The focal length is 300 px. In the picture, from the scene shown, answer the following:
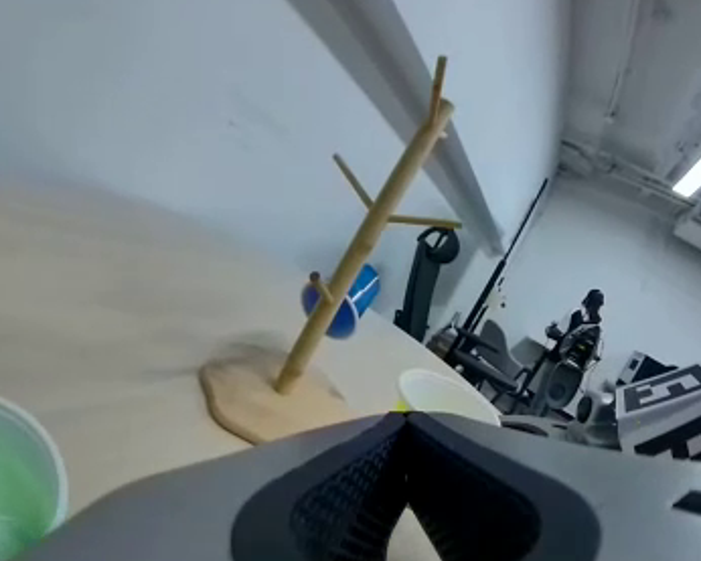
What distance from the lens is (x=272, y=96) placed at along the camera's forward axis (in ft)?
2.41

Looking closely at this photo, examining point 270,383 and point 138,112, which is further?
point 138,112

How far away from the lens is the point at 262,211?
36.22 inches

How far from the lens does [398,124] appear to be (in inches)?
44.35

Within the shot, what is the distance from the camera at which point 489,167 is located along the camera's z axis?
160.1 centimetres

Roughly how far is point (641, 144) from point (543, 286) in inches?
82.18

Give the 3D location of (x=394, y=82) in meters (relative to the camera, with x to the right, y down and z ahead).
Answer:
(0.137, -0.718, 0.968)

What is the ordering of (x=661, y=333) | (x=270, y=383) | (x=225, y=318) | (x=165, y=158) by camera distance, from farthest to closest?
1. (x=661, y=333)
2. (x=165, y=158)
3. (x=225, y=318)
4. (x=270, y=383)

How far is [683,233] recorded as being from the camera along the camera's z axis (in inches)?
95.11

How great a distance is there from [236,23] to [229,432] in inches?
31.12

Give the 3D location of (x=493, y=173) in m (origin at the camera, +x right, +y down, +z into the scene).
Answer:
(0.888, -0.680, 1.713)

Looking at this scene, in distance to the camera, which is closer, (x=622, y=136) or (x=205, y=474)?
(x=205, y=474)

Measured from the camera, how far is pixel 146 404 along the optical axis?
0.728ft

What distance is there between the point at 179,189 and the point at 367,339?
574mm

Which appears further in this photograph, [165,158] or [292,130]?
[292,130]

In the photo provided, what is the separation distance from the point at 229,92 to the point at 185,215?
324 mm

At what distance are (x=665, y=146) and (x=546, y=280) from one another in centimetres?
214.6

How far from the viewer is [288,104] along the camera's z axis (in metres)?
0.78

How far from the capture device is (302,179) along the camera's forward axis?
3.147 ft

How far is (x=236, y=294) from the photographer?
49.5cm

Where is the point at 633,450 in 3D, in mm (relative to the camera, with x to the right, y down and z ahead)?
(115, 77, 88)

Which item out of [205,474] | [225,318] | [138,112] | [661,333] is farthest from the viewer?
[661,333]

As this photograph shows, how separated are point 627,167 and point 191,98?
4085mm
